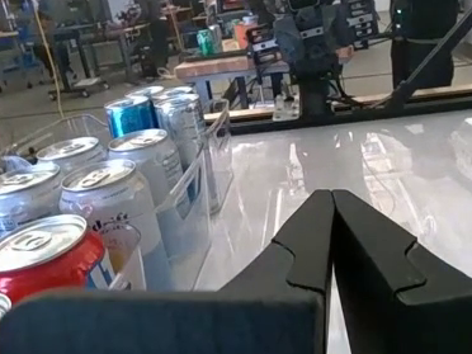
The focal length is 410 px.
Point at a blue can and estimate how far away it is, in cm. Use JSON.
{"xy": [131, 117], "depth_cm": 46.9}
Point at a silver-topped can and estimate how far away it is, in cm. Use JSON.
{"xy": [20, 193], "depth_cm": 30.3}
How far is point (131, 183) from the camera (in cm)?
30.9
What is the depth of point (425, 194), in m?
0.467
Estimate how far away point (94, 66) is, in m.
4.256
